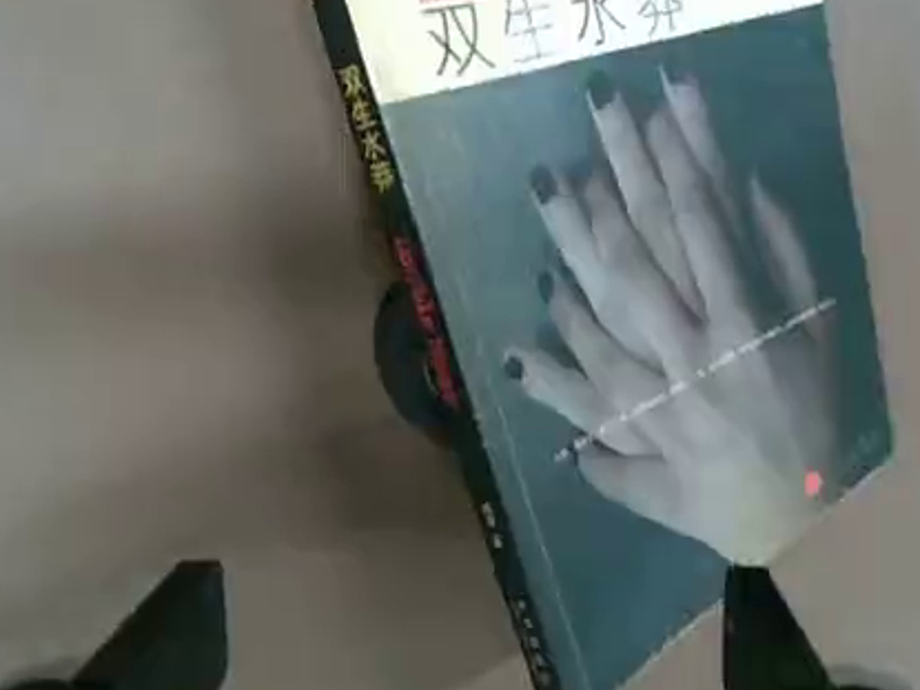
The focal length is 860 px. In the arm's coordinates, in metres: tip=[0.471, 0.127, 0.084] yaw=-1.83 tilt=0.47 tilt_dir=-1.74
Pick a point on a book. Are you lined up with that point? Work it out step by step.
Book: pixel (601, 242)
Spot straight below the gripper: (357, 463)
Error right in the picture ~ 0.062 m
Error up in the picture ~ 0.059 m
Picture right, in the arm's axes = (cos(yaw), sin(yaw)) = (cos(-1.83), sin(-1.83)) = (-0.256, -0.967)
Picture up, in the arm's axes = (-sin(yaw), cos(yaw)) = (0.967, -0.256)
Move = error right * picture right + error up * picture up = 0.062 * (-0.256, -0.967) + 0.059 * (0.967, -0.256) = (0.041, -0.075) m
Target = tip + move = (0.471, 0.127) + (0.041, -0.075) = (0.512, 0.052) m
Length of the move = sqrt(0.041**2 + (-0.075)**2) = 0.085 m
Lined up (within 0.02 m)? 0.085 >= 0.02, so no
